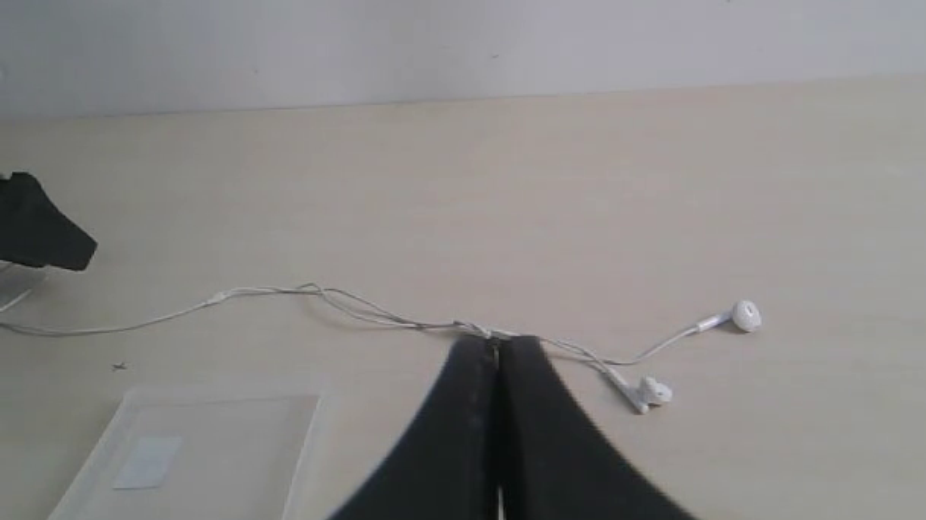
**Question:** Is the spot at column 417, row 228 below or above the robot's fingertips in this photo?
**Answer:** Above.

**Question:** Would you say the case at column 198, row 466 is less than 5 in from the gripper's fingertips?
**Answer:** No.

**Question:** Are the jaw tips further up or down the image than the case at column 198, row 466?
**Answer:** Up.

